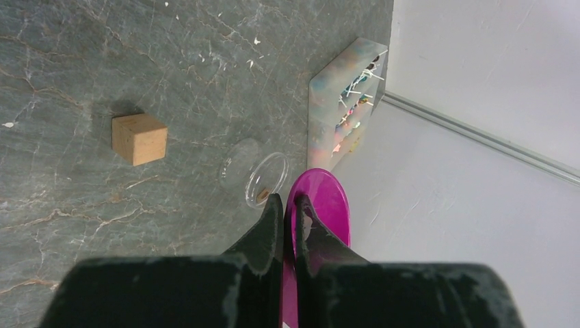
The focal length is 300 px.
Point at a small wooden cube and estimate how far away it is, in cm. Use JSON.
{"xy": [139, 132], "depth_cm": 22.5}
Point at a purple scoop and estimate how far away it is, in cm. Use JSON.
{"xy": [317, 184], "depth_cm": 15.5}
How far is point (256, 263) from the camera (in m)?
0.069
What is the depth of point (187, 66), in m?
0.267
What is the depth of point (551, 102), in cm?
64.8
